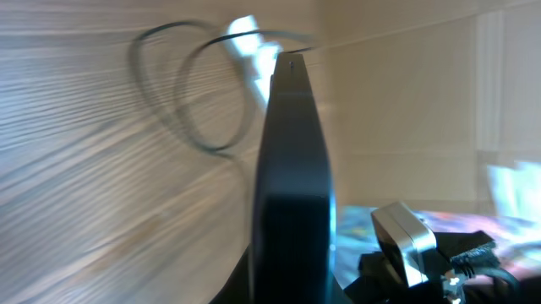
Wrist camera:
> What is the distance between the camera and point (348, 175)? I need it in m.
about 1.048 m
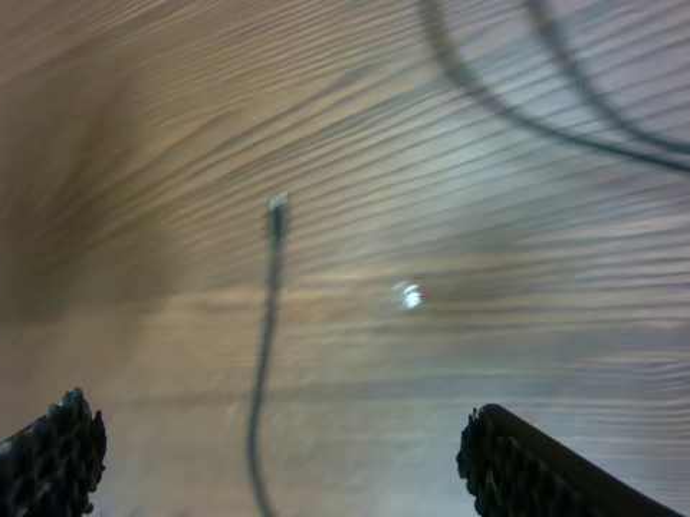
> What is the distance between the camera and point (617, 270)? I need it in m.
about 0.255 m
